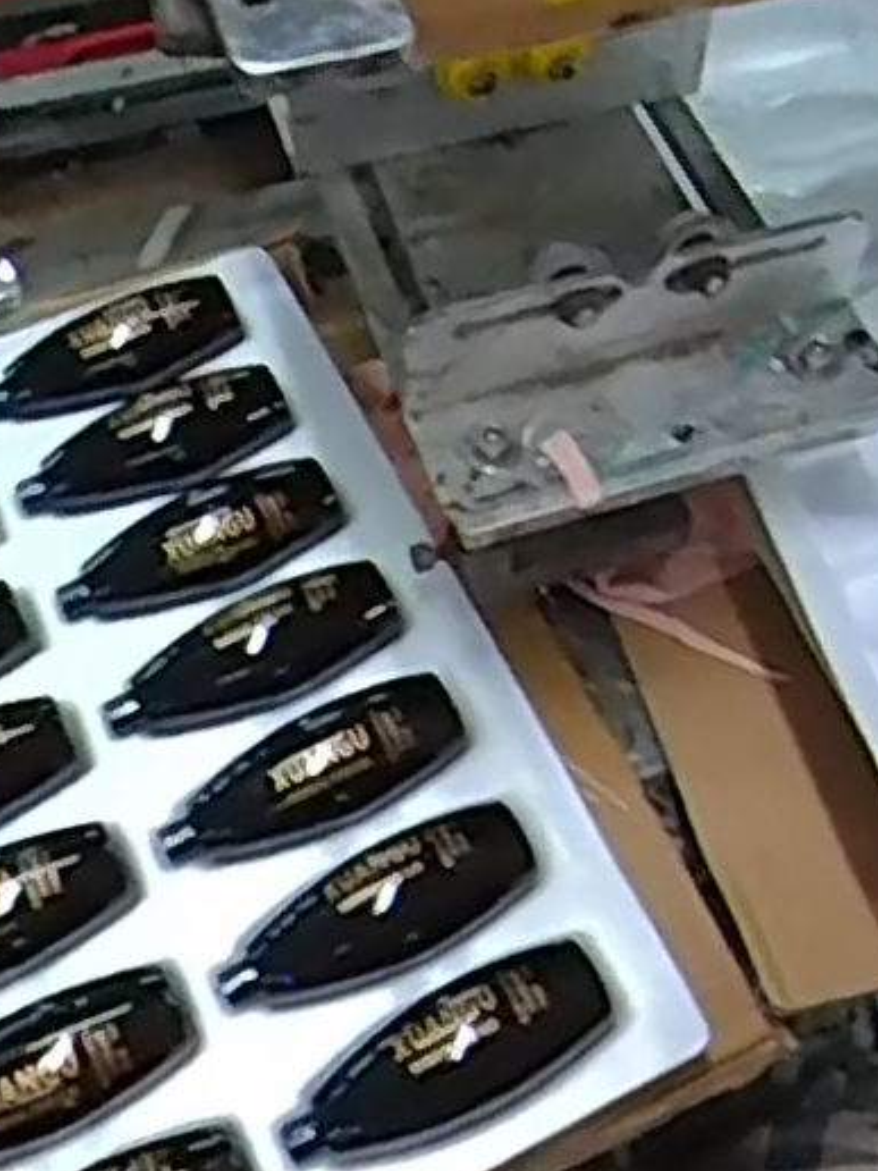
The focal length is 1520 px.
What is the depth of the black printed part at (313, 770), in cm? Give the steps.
Opposite edges: (159, 854), (456, 704)
True span ≈ 10.9 cm
Span in the image = √((456 − 159)² + (854 − 704)²) = 333 px
Distance from the camera = focal length × true span / span in the image = 1520 × 10.9 / 333 = 49.8 cm
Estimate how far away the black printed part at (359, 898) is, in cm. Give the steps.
Opposite edges: (218, 998), (524, 830)
True span ≈ 11.0 cm
Span in the image = √((524 − 218)² + (998 − 830)²) = 349 px
Distance from the camera = focal length × true span / span in the image = 1520 × 11.0 / 349 = 47.9 cm
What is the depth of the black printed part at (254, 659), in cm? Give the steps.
Opposite edges: (105, 725), (393, 590)
True span ≈ 11.0 cm
Span in the image = √((393 − 105)² + (725 − 590)²) = 318 px
Distance from the camera = focal length × true span / span in the image = 1520 × 11.0 / 318 = 52.6 cm
